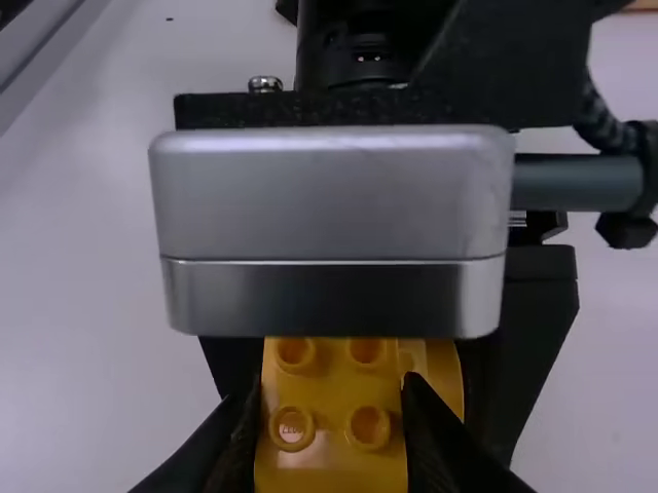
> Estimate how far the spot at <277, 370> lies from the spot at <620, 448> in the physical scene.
Roughly 5.0 inches in a straight line.
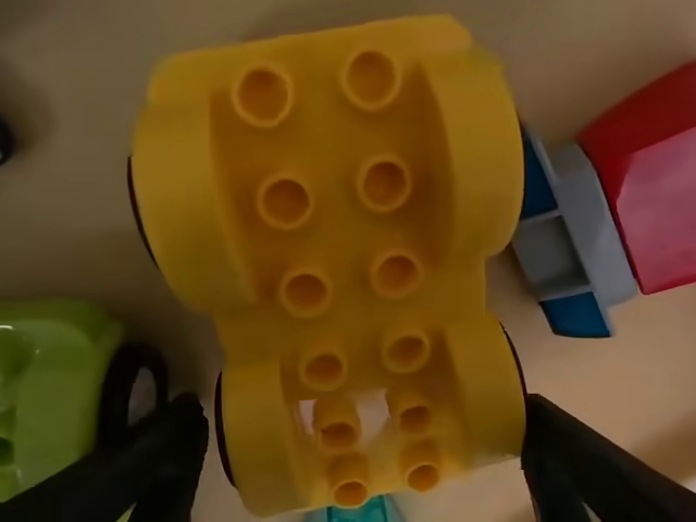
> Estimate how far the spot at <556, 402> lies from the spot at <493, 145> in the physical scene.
Roughly 3.5 inches in a straight line.
